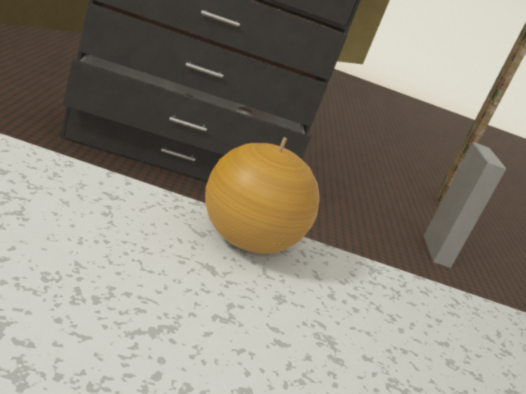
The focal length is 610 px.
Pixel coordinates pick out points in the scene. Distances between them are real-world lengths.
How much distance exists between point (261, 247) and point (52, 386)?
0.17m

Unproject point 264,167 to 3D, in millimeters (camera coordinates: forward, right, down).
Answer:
(395, 1, -20)

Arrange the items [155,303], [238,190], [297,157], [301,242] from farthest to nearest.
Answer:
[301,242] > [297,157] > [238,190] > [155,303]

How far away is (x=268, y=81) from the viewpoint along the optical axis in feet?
6.06

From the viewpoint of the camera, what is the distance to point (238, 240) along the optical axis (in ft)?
1.33

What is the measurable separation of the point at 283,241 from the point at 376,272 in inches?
3.98

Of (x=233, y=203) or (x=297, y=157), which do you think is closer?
(x=233, y=203)

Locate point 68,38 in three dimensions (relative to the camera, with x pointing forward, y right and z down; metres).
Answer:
(3.017, -0.968, -0.788)

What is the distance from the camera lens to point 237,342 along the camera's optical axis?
0.34m

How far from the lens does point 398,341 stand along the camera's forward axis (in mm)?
395

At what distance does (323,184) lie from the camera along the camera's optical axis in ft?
8.01

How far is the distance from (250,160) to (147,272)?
99mm

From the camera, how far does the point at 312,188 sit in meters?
0.41

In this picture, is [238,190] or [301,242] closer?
[238,190]

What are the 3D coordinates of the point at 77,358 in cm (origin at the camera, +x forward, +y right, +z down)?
(28.8, -8.8, 7.7)

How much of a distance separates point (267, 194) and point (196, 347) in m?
0.11

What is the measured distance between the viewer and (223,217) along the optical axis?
0.40m

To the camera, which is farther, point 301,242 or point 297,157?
point 301,242

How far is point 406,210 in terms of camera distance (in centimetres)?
249.6

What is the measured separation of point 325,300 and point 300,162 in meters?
0.10

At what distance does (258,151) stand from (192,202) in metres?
0.09

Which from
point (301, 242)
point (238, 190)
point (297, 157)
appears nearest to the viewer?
point (238, 190)

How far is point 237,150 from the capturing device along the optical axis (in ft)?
1.35
